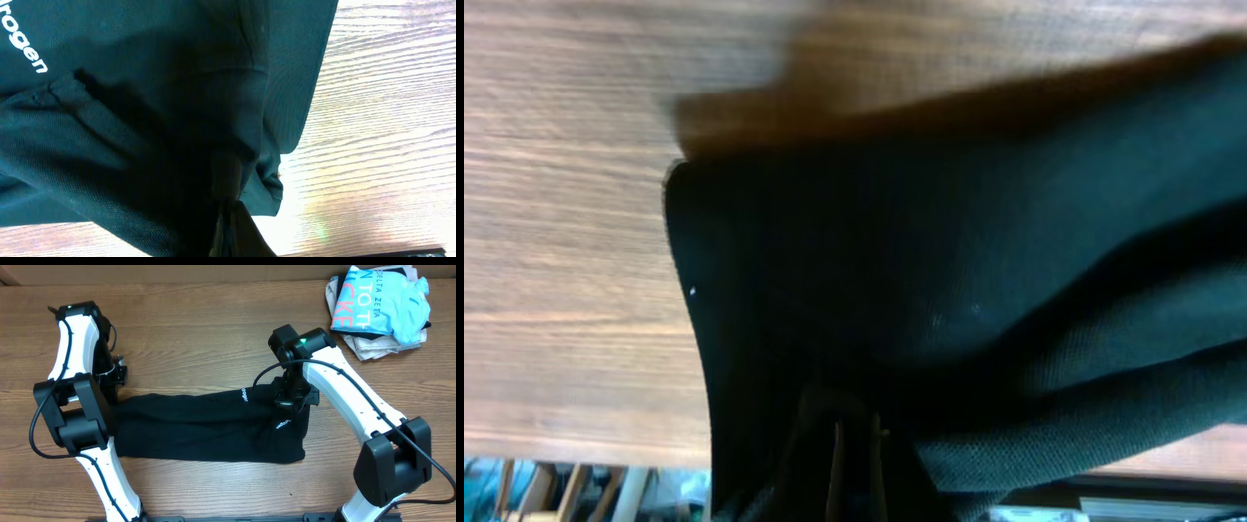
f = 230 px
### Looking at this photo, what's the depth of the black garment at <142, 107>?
17.2cm

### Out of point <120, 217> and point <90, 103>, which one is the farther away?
Point <90, 103>

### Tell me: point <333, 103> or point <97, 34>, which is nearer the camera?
Point <97, 34>

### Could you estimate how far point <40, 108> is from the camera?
15.7cm

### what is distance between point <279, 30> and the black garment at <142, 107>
11.2cm

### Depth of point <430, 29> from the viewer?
16.6cm

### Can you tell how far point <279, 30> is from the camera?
15.6cm

